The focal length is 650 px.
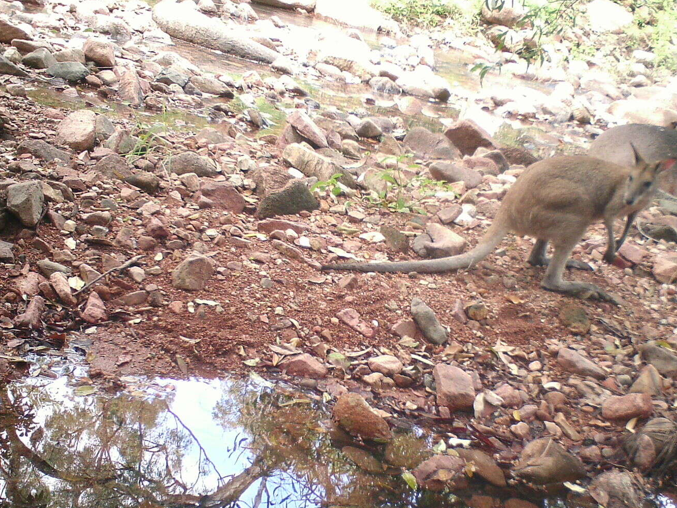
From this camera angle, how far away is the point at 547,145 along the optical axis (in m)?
7.23

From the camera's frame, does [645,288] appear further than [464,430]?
Yes

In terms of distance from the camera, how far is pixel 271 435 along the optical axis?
94.1 inches

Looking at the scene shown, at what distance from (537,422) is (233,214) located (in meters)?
2.17

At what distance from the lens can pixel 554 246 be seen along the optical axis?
3.96 metres

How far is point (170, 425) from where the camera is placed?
235 cm

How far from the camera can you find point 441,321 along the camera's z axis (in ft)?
10.8

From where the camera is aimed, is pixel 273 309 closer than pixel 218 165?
Yes

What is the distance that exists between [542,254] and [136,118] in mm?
3370

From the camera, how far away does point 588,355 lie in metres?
3.19

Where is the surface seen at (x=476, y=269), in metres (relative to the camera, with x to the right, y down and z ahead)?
(0.83, 0.10, 3.91)

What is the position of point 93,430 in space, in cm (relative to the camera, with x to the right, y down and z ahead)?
(-85, 62, 227)

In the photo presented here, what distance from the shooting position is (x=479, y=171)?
5.57 m

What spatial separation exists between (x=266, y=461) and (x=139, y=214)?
1.96 m

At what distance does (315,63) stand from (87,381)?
25.8 feet

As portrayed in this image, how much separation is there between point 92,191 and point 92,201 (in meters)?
0.10

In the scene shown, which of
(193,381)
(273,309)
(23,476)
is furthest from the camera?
(273,309)

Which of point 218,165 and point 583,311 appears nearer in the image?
point 583,311

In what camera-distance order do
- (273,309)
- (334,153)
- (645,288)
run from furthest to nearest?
(334,153) → (645,288) → (273,309)

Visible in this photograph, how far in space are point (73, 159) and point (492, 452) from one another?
10.1 feet

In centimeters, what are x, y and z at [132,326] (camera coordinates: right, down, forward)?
(-90, 32, 289)

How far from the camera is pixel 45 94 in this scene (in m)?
5.41

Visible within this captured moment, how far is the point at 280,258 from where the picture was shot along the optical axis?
3.56 m
